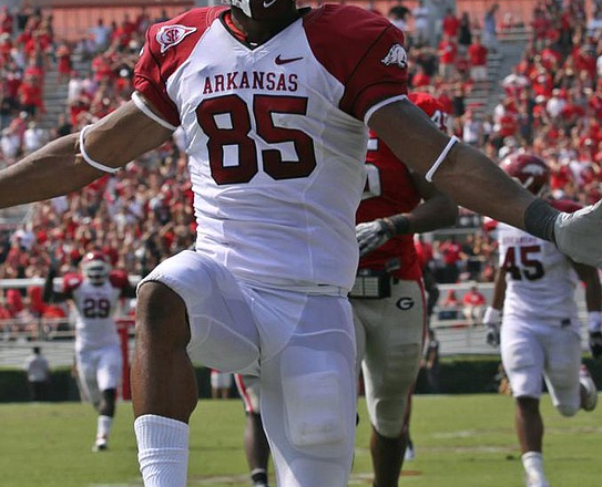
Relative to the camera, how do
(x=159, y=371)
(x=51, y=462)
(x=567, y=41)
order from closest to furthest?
1. (x=159, y=371)
2. (x=51, y=462)
3. (x=567, y=41)

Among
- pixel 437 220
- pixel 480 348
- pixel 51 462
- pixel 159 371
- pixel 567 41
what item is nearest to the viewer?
pixel 159 371

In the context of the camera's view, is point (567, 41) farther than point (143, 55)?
Yes

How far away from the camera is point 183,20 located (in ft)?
32.5

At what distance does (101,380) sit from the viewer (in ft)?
98.7

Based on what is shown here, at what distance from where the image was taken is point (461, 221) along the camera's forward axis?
53.3 meters

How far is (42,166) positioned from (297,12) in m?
1.00

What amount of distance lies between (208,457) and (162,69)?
15.9 metres

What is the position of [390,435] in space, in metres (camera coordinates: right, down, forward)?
(0.36, 0.77, 13.76)

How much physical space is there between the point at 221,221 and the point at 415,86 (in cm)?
4528

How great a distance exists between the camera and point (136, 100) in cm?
991

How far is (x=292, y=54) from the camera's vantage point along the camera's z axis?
369 inches

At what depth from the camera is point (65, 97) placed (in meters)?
63.6

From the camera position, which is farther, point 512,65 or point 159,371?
point 512,65

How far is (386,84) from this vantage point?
9.23m

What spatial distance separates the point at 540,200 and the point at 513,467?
540 inches

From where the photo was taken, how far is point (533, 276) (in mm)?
20037

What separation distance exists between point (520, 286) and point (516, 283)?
0.10m

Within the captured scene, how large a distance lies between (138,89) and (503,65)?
53192 mm

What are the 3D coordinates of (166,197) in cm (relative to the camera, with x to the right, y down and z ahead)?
(-202, -69, 5197)

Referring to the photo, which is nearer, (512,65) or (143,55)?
(143,55)

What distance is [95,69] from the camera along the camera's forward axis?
205 feet

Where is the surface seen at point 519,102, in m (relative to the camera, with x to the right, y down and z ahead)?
(3.54, -2.29, 55.96)
